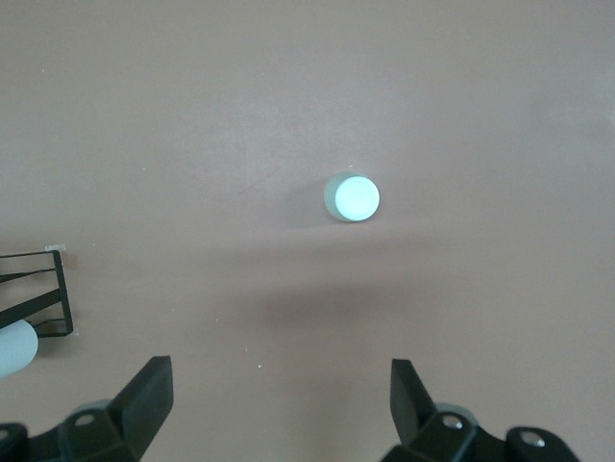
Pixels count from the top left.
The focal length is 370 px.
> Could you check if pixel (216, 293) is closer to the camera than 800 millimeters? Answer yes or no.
Yes
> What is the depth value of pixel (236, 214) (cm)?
55.5 centimeters
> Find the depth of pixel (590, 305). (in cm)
58.4 centimeters
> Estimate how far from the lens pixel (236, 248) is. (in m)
0.562 meters
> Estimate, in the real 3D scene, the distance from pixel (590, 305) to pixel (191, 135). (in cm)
67.0 centimeters
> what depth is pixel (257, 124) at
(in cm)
53.9 centimeters
